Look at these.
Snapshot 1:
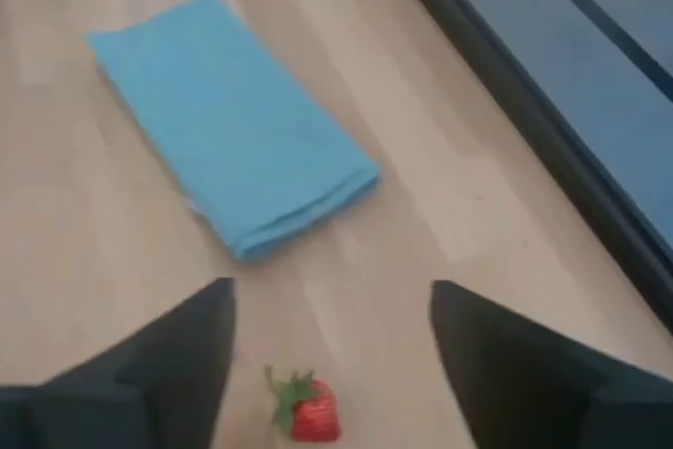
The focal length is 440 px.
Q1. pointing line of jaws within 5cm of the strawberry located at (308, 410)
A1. No

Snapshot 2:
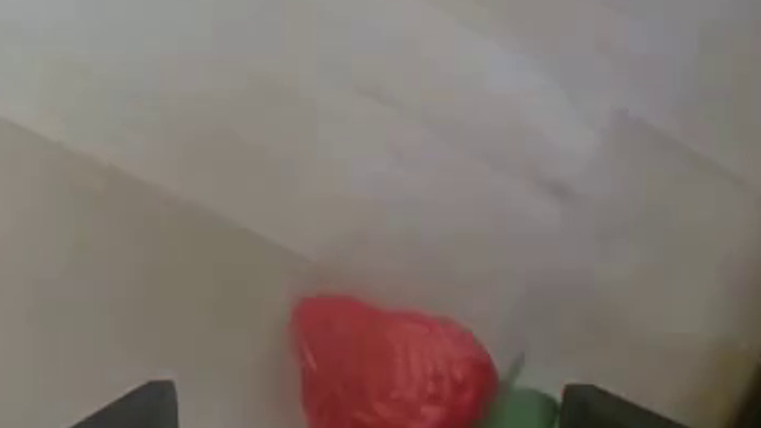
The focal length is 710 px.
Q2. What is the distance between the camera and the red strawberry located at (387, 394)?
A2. 9.8cm.

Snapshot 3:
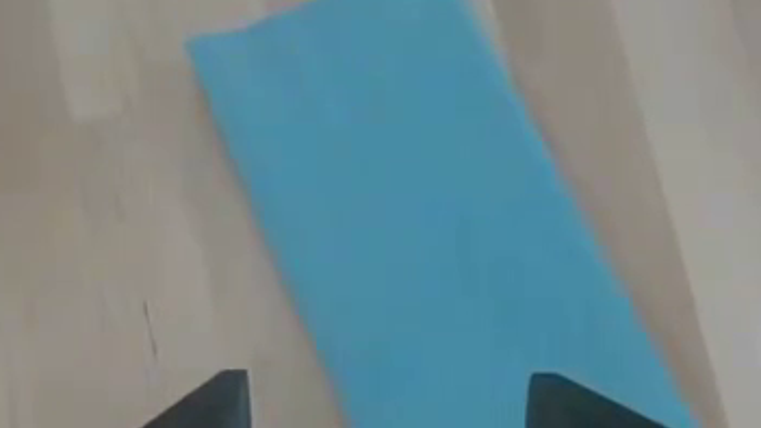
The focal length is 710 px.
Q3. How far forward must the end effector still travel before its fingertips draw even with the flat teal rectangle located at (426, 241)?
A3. Something like 17.0cm.

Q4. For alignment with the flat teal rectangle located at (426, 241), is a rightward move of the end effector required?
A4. Yes

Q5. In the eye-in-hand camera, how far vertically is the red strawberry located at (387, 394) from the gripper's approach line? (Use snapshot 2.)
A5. 1.0cm up in the tool frame.

